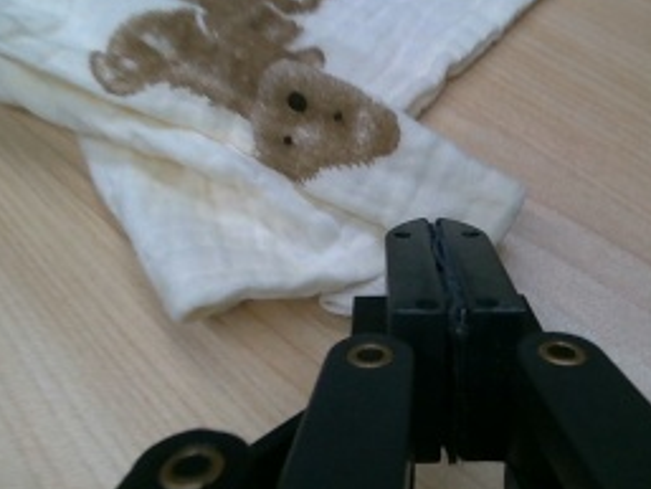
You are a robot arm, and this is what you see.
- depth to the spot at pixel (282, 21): 6.7 in
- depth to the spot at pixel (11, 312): 5.5 in
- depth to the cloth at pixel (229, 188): 5.2 in
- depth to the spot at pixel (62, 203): 6.0 in
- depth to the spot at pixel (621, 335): 4.6 in
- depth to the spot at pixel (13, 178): 6.2 in
